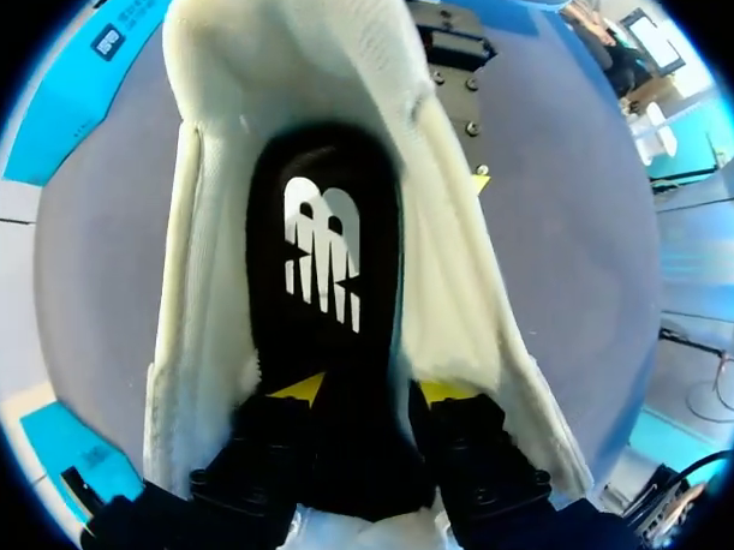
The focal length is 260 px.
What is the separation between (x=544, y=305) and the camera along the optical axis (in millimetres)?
134

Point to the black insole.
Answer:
(326, 262)

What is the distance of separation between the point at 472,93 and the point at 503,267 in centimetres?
12.2

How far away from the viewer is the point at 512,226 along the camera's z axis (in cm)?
13.4

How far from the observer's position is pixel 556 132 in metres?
0.13

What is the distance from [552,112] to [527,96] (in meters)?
0.03

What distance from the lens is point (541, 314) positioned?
0.439 ft

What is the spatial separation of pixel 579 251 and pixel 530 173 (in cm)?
6.7

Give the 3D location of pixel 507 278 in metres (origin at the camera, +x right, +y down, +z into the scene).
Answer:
(0.083, 0.002, 0.134)

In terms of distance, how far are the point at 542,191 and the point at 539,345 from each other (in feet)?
0.34

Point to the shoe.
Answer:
(206, 296)

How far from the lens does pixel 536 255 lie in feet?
0.44

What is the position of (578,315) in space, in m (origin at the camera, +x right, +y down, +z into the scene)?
(0.151, 0.028, 0.134)

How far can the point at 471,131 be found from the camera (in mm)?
130

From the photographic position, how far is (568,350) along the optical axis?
0.13 m

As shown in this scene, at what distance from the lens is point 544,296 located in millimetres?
134
